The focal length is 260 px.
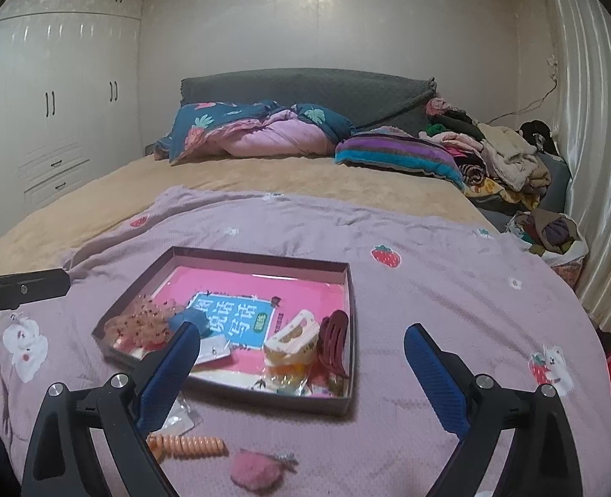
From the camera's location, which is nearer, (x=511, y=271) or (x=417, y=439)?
(x=417, y=439)

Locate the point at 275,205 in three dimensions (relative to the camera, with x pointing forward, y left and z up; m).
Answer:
(0.650, 0.074, 0.107)

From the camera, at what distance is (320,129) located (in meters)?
1.23

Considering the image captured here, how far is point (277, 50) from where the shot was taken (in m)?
1.76

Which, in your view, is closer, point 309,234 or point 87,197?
point 309,234

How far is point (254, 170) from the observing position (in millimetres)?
1052

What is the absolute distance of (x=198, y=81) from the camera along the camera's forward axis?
6.139 ft

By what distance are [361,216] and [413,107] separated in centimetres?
162.3

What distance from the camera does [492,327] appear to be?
0.30 meters

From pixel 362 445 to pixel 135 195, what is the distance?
39.32 inches

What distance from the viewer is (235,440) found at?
18.6 cm

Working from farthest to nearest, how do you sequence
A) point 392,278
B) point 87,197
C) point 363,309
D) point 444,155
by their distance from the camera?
point 444,155 → point 87,197 → point 392,278 → point 363,309

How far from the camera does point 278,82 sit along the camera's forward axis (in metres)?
1.80

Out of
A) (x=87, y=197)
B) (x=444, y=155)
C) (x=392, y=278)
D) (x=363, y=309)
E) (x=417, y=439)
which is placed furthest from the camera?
(x=444, y=155)

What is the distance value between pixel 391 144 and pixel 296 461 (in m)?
1.21

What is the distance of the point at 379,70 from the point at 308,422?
229.3cm

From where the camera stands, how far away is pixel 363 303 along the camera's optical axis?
1.177 feet

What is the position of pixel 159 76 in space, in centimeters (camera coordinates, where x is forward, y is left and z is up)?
(195.0, 149.3, 179.1)

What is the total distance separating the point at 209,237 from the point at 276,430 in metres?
0.40

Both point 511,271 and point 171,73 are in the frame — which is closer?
point 511,271

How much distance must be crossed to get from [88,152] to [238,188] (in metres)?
2.11

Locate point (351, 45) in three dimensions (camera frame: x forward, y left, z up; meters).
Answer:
(1.648, -0.384, 1.673)

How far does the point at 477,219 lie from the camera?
0.69 m
